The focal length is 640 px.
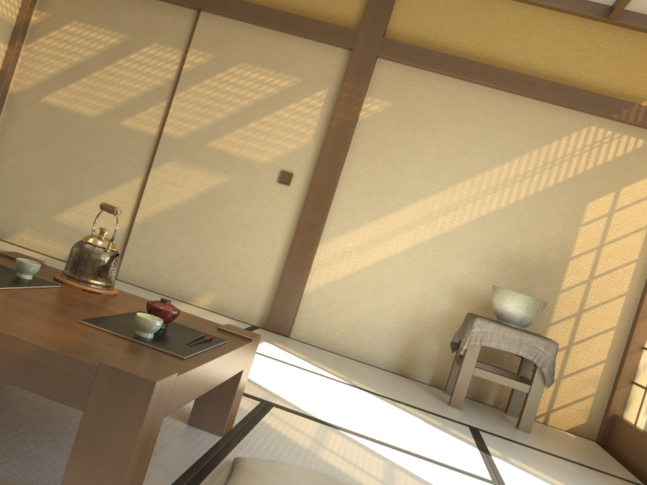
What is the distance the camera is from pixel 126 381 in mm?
1317

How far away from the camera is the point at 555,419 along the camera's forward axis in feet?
15.2

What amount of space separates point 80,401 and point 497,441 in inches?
107

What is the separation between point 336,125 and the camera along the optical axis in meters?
4.84

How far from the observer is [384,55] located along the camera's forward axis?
15.8 feet

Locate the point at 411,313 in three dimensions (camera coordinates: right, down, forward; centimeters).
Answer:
(65, 53, 478)

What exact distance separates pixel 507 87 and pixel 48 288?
3.72m

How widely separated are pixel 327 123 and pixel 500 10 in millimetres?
1529

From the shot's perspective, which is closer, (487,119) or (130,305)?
(130,305)

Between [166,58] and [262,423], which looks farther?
[166,58]

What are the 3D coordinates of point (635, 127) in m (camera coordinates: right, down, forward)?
(2.24, -0.83, 4.65)

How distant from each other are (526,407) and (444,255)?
125cm

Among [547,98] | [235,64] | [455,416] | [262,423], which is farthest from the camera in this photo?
[235,64]

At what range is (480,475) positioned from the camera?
272 centimetres

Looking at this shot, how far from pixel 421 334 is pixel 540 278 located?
95 centimetres

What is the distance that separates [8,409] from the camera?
6.02 feet

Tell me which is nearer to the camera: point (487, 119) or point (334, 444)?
point (334, 444)

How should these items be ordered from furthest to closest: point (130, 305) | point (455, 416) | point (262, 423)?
1. point (455, 416)
2. point (262, 423)
3. point (130, 305)

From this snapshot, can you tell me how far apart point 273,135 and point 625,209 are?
2.63 metres

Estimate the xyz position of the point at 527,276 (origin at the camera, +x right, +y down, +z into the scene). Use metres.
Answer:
(1.48, 0.25, 4.69)

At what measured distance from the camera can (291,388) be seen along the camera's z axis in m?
3.21

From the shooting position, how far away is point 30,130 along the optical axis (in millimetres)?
5247

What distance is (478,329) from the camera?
160 inches
